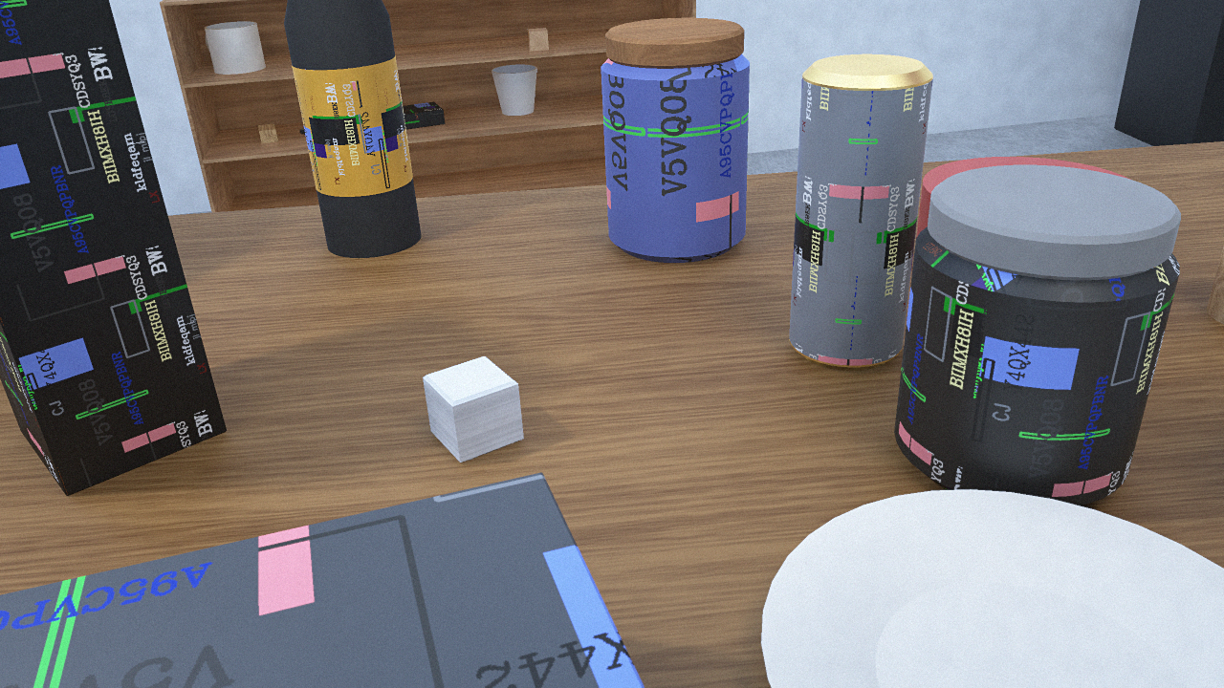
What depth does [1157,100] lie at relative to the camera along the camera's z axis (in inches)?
108.96

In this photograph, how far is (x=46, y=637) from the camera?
21.7 cm

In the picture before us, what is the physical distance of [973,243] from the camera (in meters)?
0.307

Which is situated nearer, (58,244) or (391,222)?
(58,244)

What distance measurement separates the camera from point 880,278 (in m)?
0.410

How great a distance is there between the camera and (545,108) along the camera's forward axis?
187.3 cm

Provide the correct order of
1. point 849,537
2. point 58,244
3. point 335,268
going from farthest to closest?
point 335,268
point 58,244
point 849,537

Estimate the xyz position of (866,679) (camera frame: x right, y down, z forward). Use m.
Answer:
(0.072, 0.095, 0.266)

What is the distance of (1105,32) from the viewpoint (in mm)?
3004

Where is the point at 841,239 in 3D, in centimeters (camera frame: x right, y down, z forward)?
(9.8, -4.5, 40.3)

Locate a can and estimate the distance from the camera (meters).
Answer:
(857,206), 0.395 meters

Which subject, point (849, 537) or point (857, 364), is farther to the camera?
point (857, 364)

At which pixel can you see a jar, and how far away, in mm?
(676,138), 517 mm

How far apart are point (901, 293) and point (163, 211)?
309 millimetres

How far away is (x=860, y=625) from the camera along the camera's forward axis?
28.3cm

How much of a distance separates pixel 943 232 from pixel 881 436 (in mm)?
101

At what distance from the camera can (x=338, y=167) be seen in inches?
22.05

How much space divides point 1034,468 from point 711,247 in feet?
0.864

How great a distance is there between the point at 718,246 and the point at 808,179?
151mm
